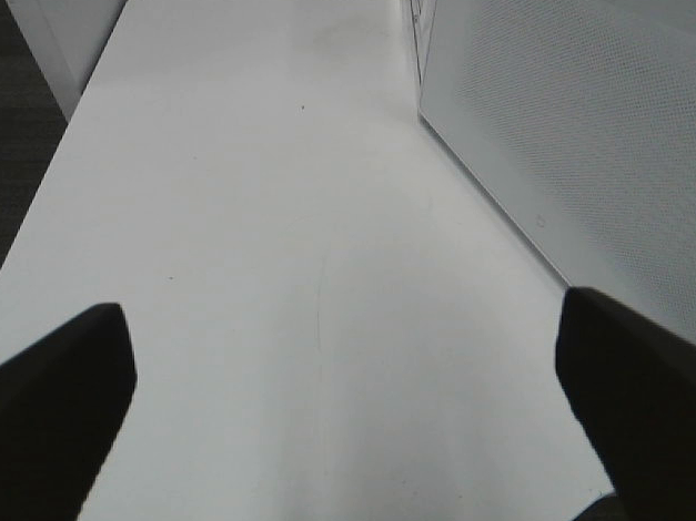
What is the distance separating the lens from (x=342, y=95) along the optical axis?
586 millimetres

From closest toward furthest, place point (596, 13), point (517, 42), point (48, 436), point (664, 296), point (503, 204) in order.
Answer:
1. point (48, 436)
2. point (596, 13)
3. point (664, 296)
4. point (517, 42)
5. point (503, 204)

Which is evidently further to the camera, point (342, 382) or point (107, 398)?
point (342, 382)

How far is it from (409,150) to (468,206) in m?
0.088

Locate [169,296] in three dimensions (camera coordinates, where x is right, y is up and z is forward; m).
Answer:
(-0.143, -0.029, 0.440)

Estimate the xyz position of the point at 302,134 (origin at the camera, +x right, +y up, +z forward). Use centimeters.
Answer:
(-4.6, 12.8, 55.0)

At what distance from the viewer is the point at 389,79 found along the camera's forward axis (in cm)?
60.3

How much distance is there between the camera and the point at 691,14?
25.8 cm

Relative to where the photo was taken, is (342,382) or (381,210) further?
(381,210)

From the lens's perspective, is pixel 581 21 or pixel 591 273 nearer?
pixel 581 21

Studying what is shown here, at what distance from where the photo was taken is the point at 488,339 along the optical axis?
0.424 meters

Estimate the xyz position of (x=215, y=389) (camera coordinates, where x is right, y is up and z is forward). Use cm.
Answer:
(-9.4, -9.2, 39.8)

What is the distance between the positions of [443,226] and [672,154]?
210mm

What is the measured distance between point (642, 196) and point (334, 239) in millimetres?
239

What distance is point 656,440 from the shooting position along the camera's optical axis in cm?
9.2

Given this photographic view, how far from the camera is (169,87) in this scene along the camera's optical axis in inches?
23.16

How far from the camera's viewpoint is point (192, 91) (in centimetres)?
58.5

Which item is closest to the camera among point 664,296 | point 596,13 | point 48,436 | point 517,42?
point 48,436

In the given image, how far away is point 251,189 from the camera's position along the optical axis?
1.663ft

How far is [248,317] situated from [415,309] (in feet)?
0.434

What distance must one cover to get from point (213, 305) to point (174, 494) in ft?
0.451

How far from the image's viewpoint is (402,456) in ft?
1.230
